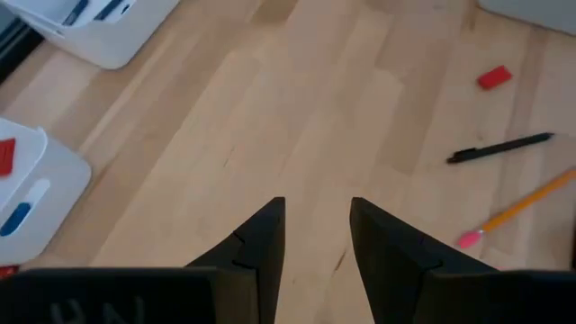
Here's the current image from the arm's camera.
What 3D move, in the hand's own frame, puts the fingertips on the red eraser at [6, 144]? The TCP reaches the red eraser at [6, 144] after a tool-frame translation of 34.5 cm to the left, 3.8 cm down and 22.9 cm forward.
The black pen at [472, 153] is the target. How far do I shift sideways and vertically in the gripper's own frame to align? Aligning the claw with the black pen at [472, 153] in gripper coordinates takes 21.1 cm to the right and 5.2 cm down.
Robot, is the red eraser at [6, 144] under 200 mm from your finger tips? No.
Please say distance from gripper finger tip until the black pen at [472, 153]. From the fingertips, the distance to the black pen at [472, 153] comes to 32.3 cm.
